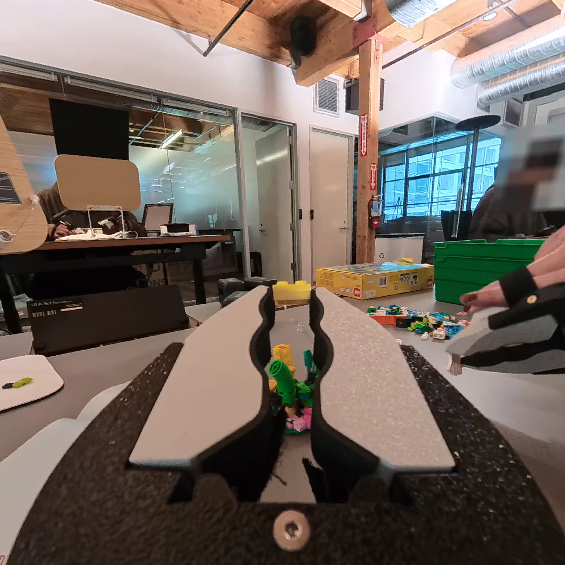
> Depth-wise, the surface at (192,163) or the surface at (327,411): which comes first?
That would be the surface at (327,411).
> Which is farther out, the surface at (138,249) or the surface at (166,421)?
The surface at (138,249).
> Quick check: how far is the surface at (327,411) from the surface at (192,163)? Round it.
Approximately 4.4 m.
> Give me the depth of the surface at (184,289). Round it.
The surface at (184,289) sits about 4.4 m away.
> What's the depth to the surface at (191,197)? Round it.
That's 4.1 m.
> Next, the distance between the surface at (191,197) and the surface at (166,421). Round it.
Estimated: 4.3 m.
